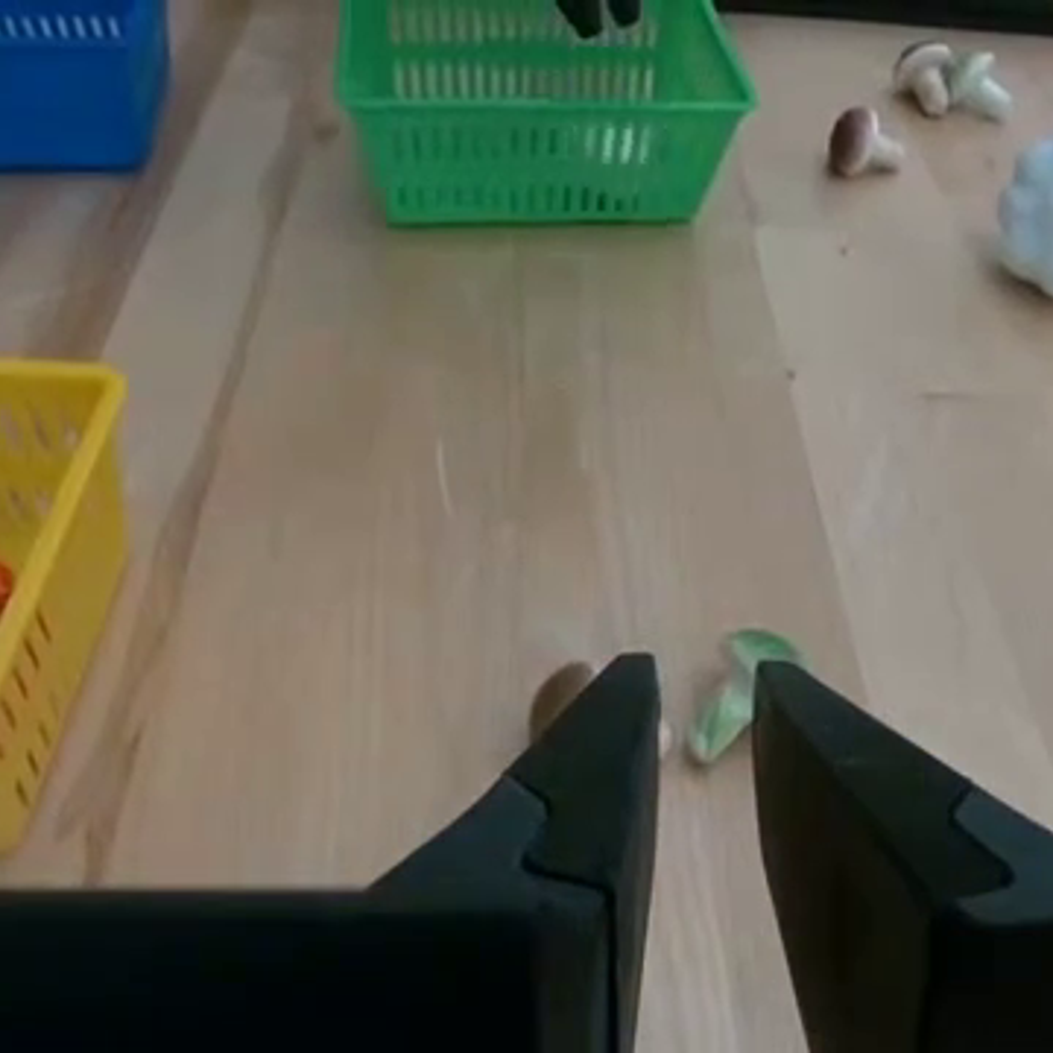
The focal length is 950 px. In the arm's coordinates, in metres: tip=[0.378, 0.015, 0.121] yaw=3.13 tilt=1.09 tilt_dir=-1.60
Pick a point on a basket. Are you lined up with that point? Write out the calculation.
Basket: at (533, 127)
Spot straight below the gripper: (648, 1008)
Offset right in the picture ≈ -0.043 m
Offset up in the picture ≈ 0.281 m
Picture right, in the arm's axes = (cos(yaw), sin(yaw)) = (cos(3.13), sin(3.13)) = (-1.000, 0.012)
Picture up, in the arm's axes = (-sin(yaw), cos(yaw)) = (-0.012, -1.000)
Move = offset right * picture right + offset up * picture up = -0.043 * (-1.000, 0.012) + 0.281 * (-0.012, -1.000) = (0.040, -0.282) m
New position = tip + move = (0.378, 0.015) + (0.040, -0.282) = (0.418, -0.267) m
Distance to move = sqrt(0.040^2 + (-0.282)^2) = 0.285 m
Lined up (within 0.02 m)? 0.285 >= 0.02, so no
